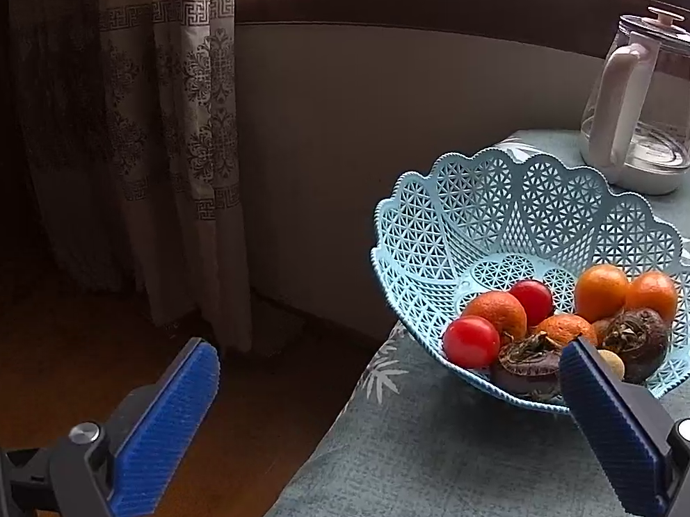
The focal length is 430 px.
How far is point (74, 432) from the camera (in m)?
0.061
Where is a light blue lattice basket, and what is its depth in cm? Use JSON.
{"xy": [492, 221], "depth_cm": 32.1}
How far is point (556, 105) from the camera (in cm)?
64.4
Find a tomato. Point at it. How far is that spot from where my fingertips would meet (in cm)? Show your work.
Where the fingertips would meet: at (384, 335), depth: about 13.1 cm
Tomato: at (472, 343), depth: about 19.8 cm
Ahead = object depth - fingertip depth = 19.8 - 13.1 = 6.7 cm
Right of the fingertips: about 4.2 cm
Down from the fingertips: about 2.3 cm
Distance = sqrt(ahead^2 + right^2 + down^2) = sqrt(6.7^2 + 4.2^2 + 2.3^2) = 8.2 cm
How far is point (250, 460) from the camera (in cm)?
84.9
